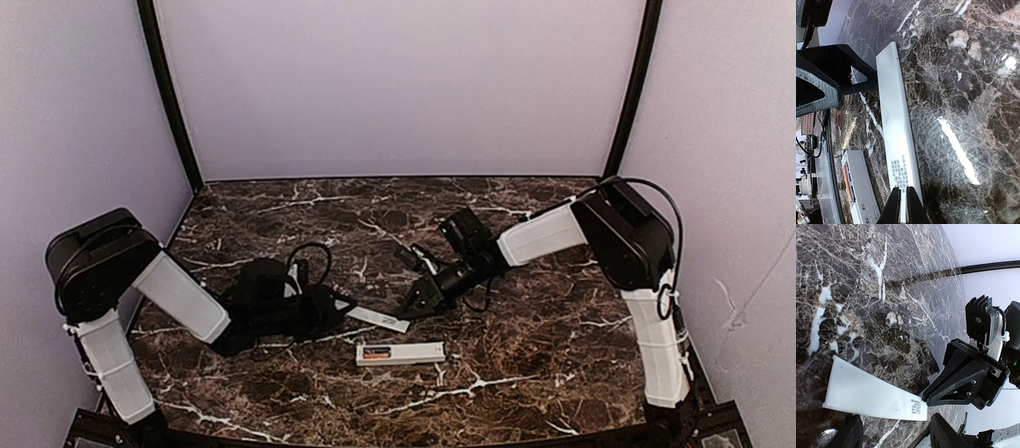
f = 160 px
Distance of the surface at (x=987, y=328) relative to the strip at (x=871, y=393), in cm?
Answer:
13.3 cm
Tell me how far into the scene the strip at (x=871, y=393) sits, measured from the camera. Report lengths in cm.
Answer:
10.4 cm
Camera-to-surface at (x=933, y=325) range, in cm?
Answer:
23.9 cm
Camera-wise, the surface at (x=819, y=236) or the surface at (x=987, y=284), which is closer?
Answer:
The surface at (x=819, y=236)
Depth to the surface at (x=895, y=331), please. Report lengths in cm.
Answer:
14.1 cm
